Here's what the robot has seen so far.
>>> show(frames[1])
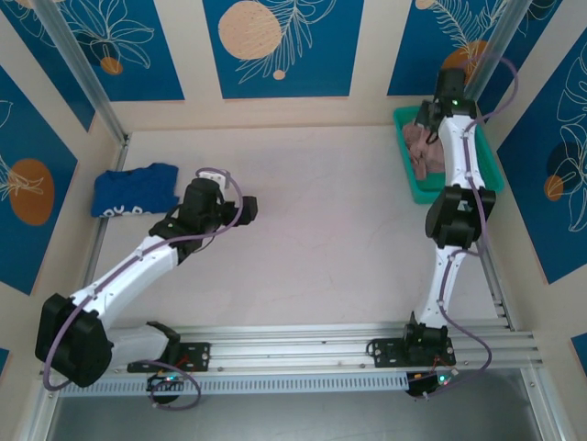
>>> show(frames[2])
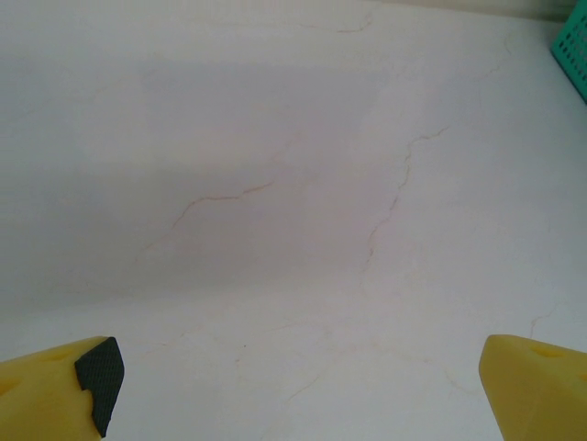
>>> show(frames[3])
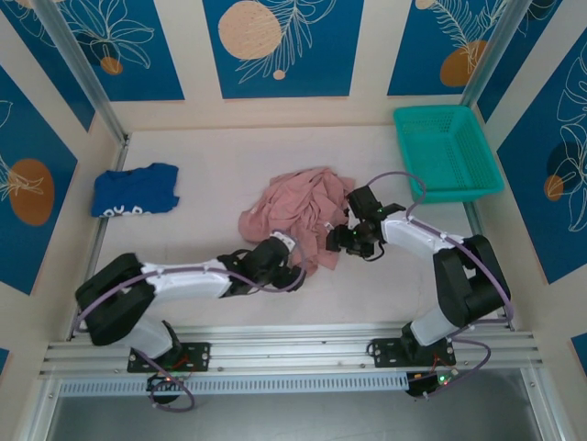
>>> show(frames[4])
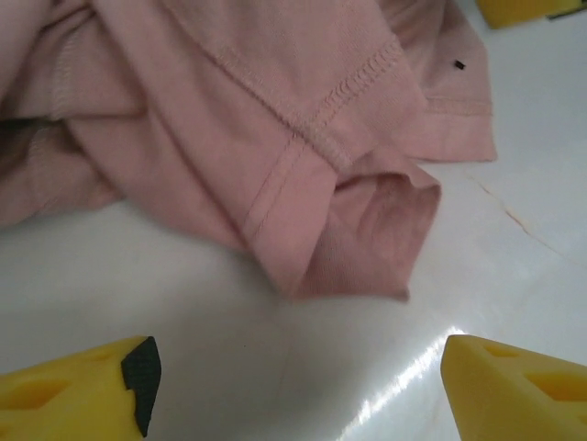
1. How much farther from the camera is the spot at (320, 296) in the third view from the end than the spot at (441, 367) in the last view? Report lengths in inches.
7.6 inches
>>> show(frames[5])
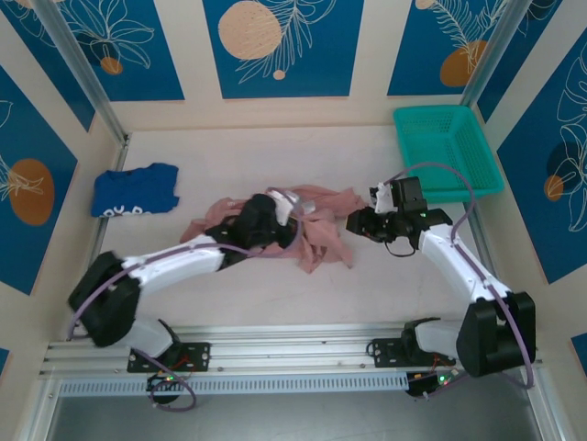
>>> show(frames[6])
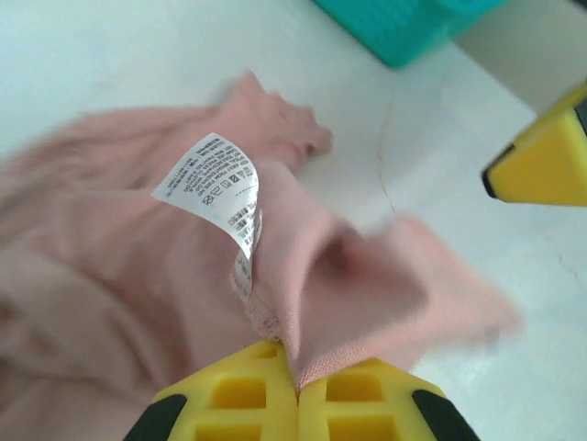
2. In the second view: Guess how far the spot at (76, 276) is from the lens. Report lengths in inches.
9.9 inches
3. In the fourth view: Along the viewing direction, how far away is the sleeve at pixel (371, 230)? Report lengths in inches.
5.6 inches
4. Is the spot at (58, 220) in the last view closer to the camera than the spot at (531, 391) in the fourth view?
no
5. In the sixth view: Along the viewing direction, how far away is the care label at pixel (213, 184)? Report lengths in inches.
4.5 inches
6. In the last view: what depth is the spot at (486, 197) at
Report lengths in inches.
14.5 inches
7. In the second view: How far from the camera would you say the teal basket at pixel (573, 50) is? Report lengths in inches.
19.6 inches
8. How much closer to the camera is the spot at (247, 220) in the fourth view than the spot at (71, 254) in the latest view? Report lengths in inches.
4.1 inches
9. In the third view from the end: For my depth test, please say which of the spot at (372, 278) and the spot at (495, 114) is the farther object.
the spot at (495, 114)
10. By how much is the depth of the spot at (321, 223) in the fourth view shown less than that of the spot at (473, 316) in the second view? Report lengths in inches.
7.5 inches
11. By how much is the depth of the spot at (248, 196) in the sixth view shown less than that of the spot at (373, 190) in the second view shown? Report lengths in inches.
9.3 inches
